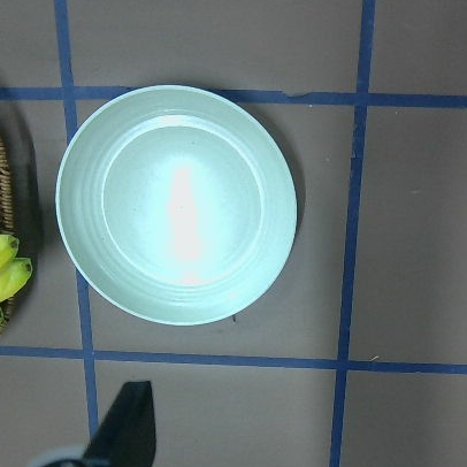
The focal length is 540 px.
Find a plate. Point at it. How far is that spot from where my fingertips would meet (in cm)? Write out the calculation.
Where the fingertips would meet: pixel (315, 390), depth ≈ 15.9 cm
Plate: pixel (176, 198), depth ≈ 45.5 cm
Forward = object depth − fingertip depth = 45.5 − 15.9 = 29.6 cm
Right of the fingertips ≈ -9.6 cm
Down from the fingertips ≈ -9.0 cm
Total distance = √(forward² + right² + down²) = √(29.6² + (-9.6)² + (-9.0)²) = 32.4 cm
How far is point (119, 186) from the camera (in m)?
0.452
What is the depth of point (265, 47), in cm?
42.4
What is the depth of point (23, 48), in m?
0.431
